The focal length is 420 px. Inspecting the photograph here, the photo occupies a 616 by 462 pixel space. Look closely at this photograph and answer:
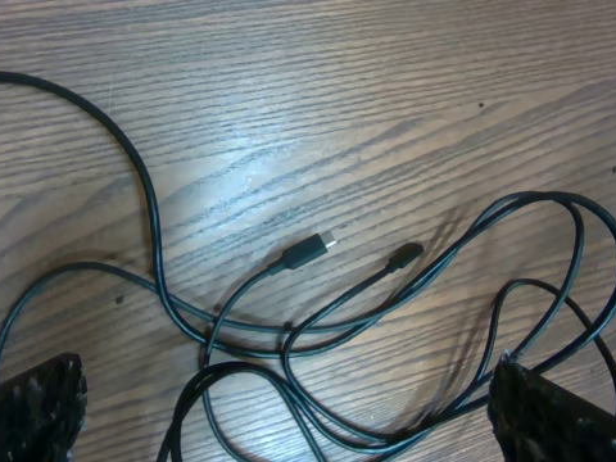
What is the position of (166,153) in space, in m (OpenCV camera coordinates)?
(-0.081, -0.044, 0.235)

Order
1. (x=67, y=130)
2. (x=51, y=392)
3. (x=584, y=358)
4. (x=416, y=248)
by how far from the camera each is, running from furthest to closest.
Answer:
1. (x=584, y=358)
2. (x=416, y=248)
3. (x=67, y=130)
4. (x=51, y=392)

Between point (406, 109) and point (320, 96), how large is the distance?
6.0 centimetres

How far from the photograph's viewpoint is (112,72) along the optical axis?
22.5 cm

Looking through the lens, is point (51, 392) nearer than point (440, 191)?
Yes

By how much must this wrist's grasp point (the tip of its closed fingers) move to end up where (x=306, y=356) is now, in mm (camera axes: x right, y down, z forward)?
(3, 45, 167)

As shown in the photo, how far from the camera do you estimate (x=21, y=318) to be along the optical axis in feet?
0.708

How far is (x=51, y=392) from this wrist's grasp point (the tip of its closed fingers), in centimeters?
4.9

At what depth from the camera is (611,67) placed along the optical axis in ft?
1.071

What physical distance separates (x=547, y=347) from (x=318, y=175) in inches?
8.66

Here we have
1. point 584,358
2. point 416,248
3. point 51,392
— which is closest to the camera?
point 51,392

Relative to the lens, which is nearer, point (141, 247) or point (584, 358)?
point (141, 247)

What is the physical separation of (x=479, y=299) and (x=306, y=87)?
0.188 meters

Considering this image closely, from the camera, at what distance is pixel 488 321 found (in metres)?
0.302

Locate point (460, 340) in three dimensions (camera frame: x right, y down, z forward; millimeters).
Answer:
(107, 77, 296)

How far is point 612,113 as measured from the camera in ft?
1.078

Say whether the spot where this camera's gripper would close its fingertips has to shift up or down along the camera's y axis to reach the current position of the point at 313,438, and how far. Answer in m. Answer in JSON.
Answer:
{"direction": "down", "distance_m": 0.098}

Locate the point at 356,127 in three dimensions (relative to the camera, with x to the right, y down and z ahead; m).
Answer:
(0.030, -0.066, 0.267)

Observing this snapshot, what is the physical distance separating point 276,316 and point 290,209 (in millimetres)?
66

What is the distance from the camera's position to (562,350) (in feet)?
1.019

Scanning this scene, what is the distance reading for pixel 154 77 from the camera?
23.1 cm

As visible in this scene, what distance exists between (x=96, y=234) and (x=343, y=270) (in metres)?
0.147

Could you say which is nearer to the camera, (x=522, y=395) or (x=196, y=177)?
(x=522, y=395)

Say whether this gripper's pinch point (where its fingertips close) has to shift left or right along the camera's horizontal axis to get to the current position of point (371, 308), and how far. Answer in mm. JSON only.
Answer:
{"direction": "right", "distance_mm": 46}

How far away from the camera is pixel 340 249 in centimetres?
26.7

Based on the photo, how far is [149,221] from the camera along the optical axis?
0.760 ft

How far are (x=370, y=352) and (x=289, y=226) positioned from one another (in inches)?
3.92
